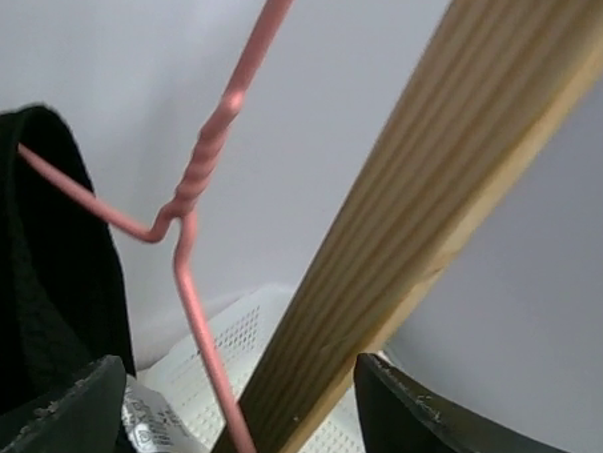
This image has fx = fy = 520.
<question>How far is the black shorts at column 13, row 276 laterally from where the fingertips are? A rough figure will do. Tell me briefly.</question>
<answer>It comes to 77 mm to the left.</answer>
<question>Looking at this photo, what's the depth of the black shorts at column 13, row 276? A rough figure will do. Tell me briefly.</question>
<answer>That's 178 mm.</answer>
